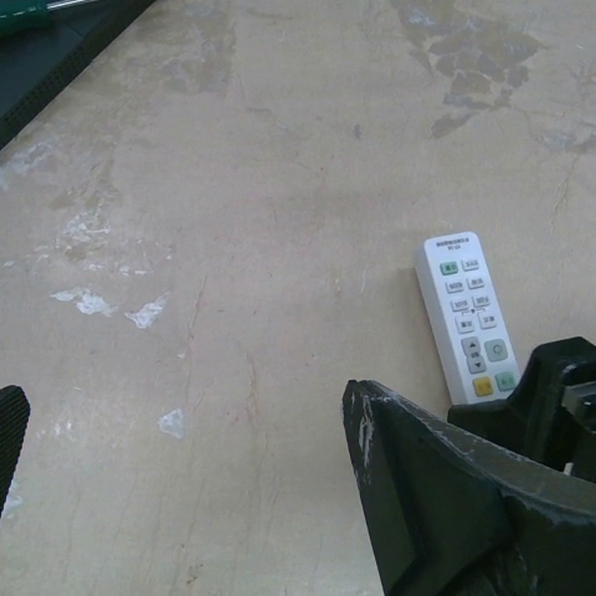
Q: Euclidean distance, fingertips → the white remote control at (462, 304)?
A: 8.8 inches
